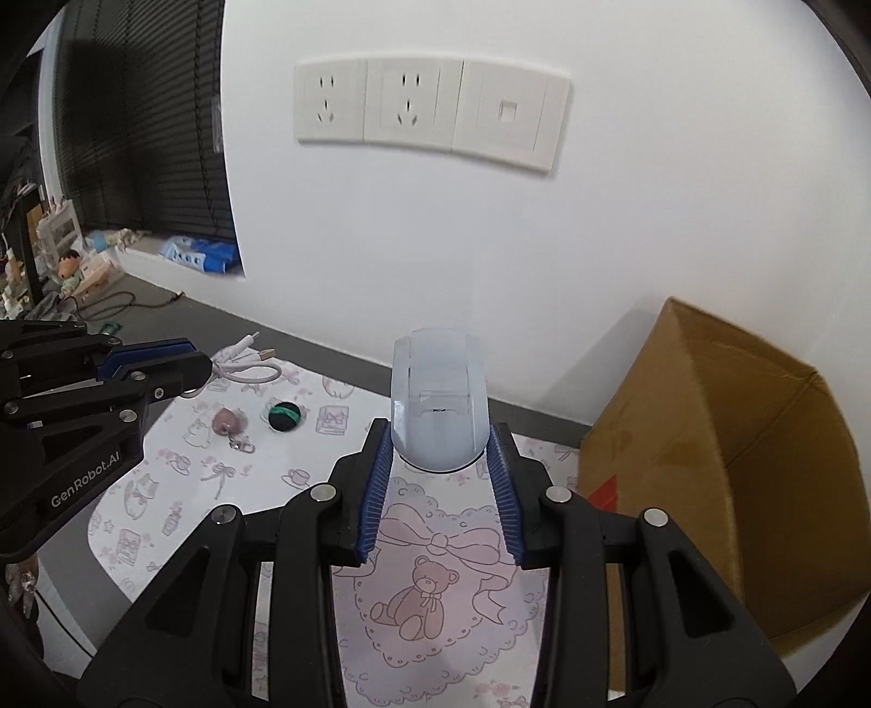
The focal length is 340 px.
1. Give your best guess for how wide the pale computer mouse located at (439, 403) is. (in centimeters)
The estimated width of the pale computer mouse located at (439, 403) is 3.6 cm.
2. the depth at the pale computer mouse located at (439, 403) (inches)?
Measured from the camera, the pale computer mouse located at (439, 403) is 4.9 in away.
